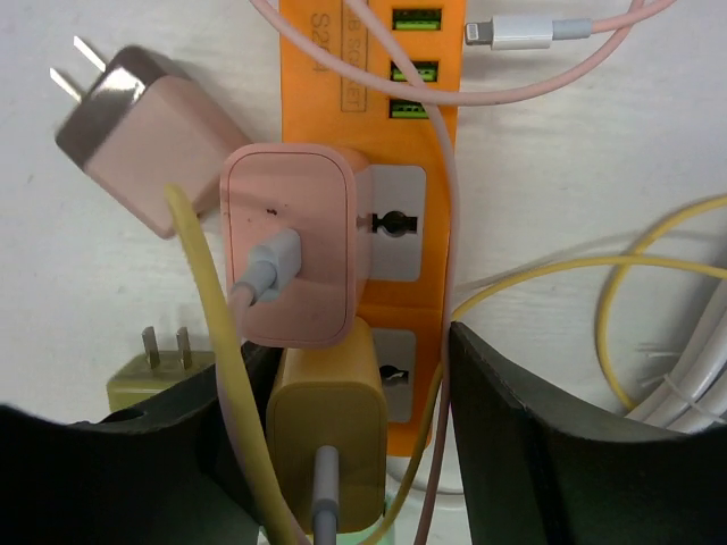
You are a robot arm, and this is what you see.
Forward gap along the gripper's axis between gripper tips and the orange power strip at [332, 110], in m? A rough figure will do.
0.03m.

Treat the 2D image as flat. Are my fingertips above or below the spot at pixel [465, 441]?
Above.

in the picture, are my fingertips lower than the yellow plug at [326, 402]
No.

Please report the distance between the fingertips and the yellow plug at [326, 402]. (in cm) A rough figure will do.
6cm.

